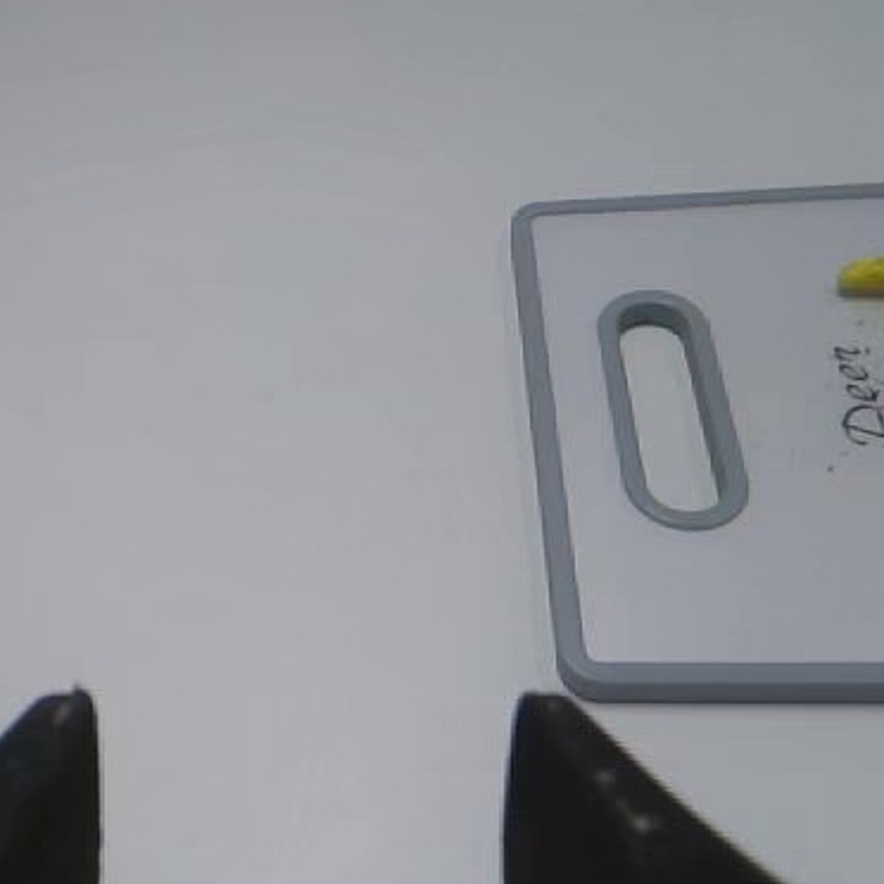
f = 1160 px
Say whether the arm needs to shift left or right to align with the cutting board at pixel (835, 552).
A) left B) right
Answer: B
How far past the fingertips, in the pointing direction, is the cutting board at pixel (835, 552)?
A) 3 inches B) 10 inches C) 6 inches D) 16 inches
Answer: B
What's the fingertip-to-target distance if the target is the handle at pixel (635, 310)?
A) 15 inches B) 7 inches C) 63 inches D) 30 inches
Answer: A
